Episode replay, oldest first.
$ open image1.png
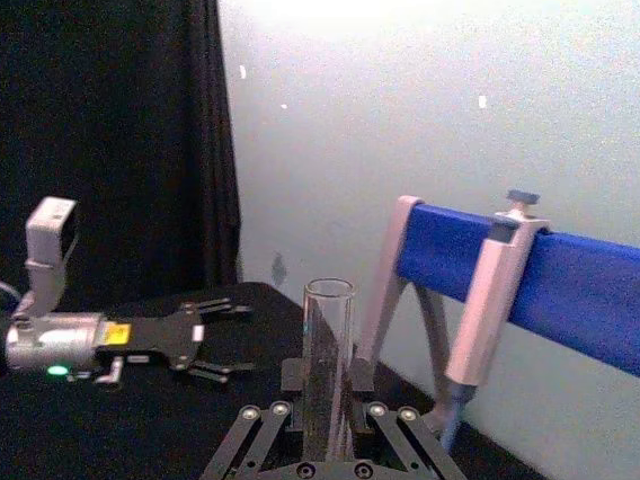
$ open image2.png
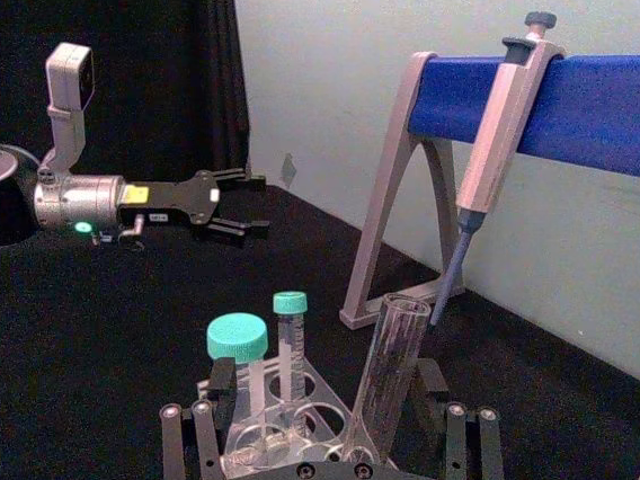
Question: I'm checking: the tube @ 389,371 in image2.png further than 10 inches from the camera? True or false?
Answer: false

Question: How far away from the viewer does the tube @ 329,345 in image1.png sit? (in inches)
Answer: 5.6 inches

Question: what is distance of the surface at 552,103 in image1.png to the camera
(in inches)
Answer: 15.5 inches

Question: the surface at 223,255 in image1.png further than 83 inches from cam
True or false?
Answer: false

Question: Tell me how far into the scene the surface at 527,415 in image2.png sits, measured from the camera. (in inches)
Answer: 14.3 inches

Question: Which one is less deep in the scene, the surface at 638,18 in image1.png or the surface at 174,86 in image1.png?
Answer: the surface at 638,18 in image1.png

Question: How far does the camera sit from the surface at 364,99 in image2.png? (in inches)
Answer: 26.4 inches

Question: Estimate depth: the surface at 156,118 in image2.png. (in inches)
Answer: 40.0 inches

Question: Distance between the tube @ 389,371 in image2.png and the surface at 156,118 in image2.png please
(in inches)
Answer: 39.0 inches

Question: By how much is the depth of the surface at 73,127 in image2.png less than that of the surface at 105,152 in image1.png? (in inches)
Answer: 22.5 inches

